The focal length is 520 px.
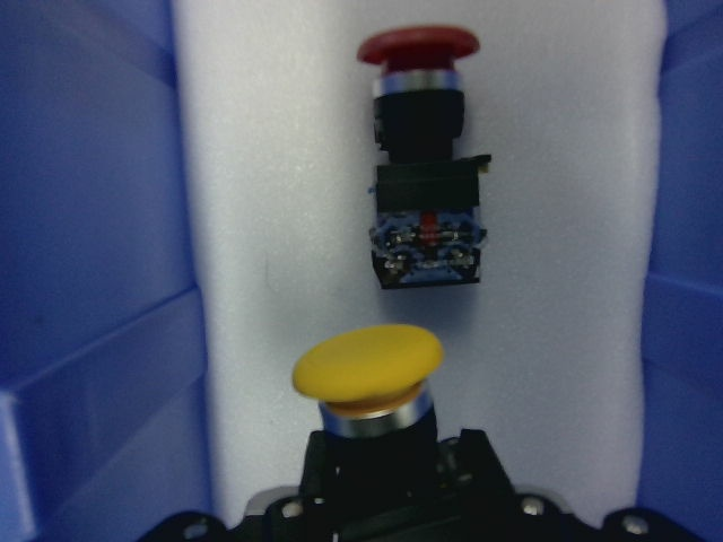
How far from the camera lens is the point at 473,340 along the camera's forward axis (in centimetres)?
20.3

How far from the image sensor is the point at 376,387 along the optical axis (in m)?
0.136

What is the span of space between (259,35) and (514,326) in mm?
143

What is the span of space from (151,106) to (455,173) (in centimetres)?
9.9

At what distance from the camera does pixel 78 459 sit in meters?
0.121

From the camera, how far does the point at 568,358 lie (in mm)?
204

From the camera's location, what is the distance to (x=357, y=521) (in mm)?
111

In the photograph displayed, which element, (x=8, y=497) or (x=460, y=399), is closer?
(x=8, y=497)

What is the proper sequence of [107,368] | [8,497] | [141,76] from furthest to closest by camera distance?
[141,76]
[107,368]
[8,497]

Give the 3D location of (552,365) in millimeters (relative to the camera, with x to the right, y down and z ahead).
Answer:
(73, 36, 204)

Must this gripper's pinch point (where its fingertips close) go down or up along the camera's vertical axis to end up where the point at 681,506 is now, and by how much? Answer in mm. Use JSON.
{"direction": "down", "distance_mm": 25}

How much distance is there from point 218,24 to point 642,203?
0.167 m

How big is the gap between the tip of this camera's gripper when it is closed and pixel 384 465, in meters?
0.033

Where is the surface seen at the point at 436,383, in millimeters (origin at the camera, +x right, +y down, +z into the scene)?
(28, 43, 206)

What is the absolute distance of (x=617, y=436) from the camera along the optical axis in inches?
8.19

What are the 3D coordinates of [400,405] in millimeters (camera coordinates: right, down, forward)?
(9, 34, 136)

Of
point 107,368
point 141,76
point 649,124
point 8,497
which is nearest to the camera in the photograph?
point 8,497

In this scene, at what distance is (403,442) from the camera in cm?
13.2

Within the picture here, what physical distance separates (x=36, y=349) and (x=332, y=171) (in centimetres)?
11.5

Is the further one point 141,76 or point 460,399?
point 460,399

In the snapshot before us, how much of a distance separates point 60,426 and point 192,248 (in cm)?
9.3

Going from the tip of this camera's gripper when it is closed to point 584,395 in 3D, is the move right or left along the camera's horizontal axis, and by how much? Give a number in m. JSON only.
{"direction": "right", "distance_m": 0.074}

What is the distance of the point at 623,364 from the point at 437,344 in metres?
0.093

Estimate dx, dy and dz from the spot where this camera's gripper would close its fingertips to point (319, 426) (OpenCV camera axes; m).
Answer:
(-0.030, 0.003, 0.048)

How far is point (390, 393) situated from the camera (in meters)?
0.137

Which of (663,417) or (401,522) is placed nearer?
(401,522)

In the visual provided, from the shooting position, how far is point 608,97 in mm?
189
